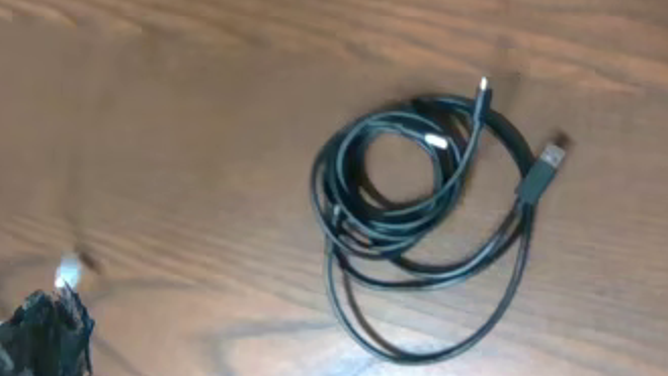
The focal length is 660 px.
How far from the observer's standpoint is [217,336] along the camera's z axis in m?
0.482

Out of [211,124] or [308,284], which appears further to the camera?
[211,124]

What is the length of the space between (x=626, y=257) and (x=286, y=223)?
0.228 metres

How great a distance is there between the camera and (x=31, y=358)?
8.9cm

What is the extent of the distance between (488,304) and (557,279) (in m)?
0.046

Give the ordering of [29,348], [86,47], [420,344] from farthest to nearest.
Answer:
[86,47]
[420,344]
[29,348]

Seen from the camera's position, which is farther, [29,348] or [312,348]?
[312,348]

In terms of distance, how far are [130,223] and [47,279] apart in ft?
0.265

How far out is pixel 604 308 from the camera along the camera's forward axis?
1.314ft

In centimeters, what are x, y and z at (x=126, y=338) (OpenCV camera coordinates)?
(-14.8, 10.8, 50.5)

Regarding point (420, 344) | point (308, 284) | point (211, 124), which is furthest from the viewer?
point (211, 124)

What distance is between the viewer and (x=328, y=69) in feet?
1.563

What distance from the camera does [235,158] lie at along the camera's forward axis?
0.493 metres

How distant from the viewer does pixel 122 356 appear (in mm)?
504

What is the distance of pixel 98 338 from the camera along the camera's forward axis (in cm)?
51.2

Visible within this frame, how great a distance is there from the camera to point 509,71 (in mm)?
434

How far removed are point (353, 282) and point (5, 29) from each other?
0.378m

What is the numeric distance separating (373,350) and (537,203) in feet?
0.463

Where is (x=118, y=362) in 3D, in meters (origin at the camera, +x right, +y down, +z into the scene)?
(-0.154, 0.125, 0.505)

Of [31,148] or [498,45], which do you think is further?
[31,148]

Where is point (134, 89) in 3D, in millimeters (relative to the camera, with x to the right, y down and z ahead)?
(-156, -78, 528)

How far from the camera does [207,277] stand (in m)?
0.489

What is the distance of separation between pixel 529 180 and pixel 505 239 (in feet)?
0.143
